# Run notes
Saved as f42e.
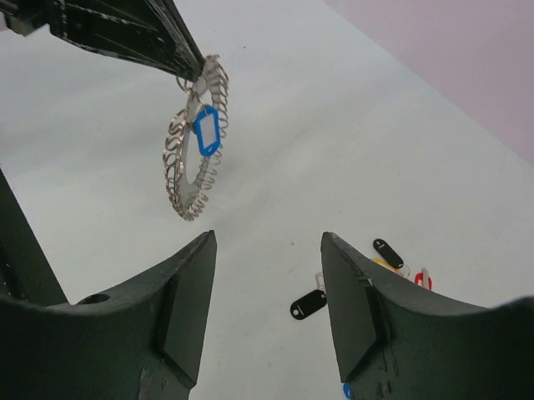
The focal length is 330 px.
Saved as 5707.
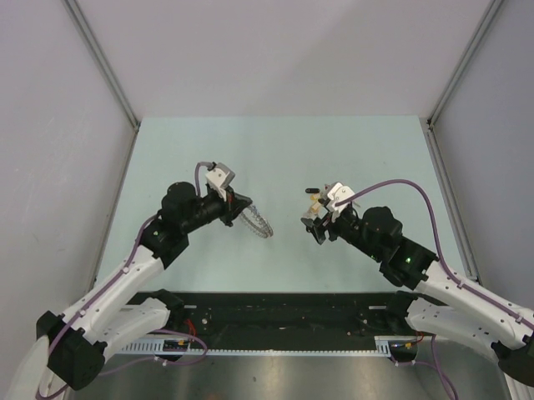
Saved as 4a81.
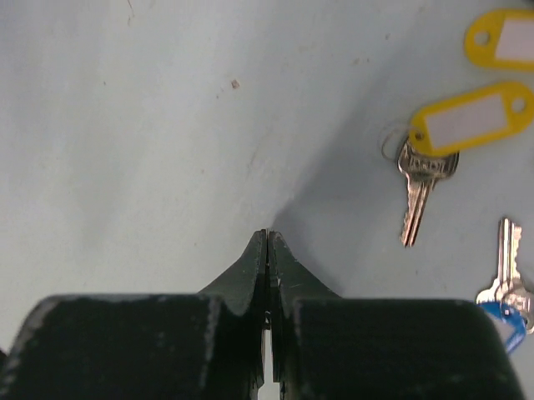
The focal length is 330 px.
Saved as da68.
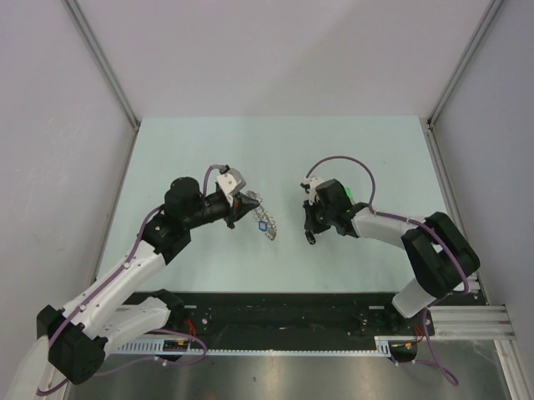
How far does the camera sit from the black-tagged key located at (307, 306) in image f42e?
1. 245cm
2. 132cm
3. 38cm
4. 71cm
3. 38cm

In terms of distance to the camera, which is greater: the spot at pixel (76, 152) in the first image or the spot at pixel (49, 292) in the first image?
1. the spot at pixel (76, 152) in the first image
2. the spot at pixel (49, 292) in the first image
1. the spot at pixel (76, 152) in the first image

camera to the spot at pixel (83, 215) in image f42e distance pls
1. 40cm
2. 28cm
1. 40cm

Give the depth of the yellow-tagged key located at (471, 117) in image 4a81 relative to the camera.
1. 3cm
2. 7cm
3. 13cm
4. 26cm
3. 13cm

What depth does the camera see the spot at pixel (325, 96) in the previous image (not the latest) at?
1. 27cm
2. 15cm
2. 15cm

